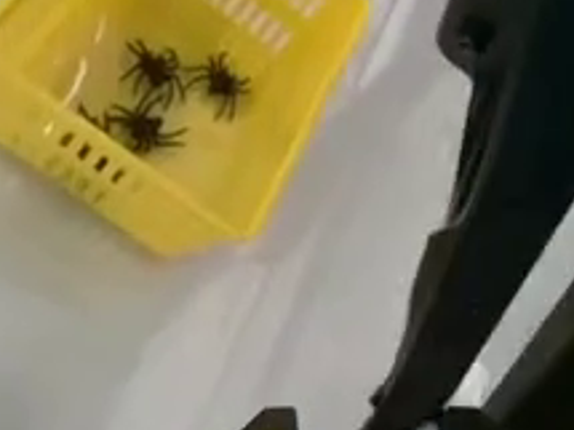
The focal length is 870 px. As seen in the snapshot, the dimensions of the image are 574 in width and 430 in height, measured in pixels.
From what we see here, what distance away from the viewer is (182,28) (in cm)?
39.5

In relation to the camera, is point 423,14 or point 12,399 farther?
point 423,14

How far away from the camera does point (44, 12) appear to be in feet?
1.102

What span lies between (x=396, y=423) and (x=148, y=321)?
22.2 centimetres

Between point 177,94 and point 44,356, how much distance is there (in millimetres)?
132

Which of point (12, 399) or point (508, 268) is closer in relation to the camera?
point (508, 268)

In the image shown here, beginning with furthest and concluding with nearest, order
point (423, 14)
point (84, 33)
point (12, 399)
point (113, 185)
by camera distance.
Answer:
point (423, 14)
point (84, 33)
point (113, 185)
point (12, 399)

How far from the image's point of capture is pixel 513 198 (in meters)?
0.116

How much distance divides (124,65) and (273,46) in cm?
7.6

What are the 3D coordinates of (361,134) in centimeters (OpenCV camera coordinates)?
(3.7, -3.9, 43.3)

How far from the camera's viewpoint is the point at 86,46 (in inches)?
14.22

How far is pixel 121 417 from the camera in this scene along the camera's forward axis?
0.306 m

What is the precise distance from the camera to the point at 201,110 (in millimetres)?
380

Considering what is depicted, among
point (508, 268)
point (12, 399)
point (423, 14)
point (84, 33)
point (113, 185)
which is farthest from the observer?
point (423, 14)

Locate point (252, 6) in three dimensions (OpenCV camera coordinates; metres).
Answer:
(-0.016, -0.093, 0.403)

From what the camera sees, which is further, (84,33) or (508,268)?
(84,33)

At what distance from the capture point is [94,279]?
325mm

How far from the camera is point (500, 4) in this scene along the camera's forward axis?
0.128m

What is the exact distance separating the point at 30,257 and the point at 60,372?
4.4 centimetres

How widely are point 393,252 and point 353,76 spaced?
0.097m

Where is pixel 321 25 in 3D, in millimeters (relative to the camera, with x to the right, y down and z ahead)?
(15, -83, 395)

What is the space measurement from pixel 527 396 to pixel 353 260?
0.280 meters

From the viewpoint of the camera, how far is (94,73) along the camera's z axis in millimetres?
358
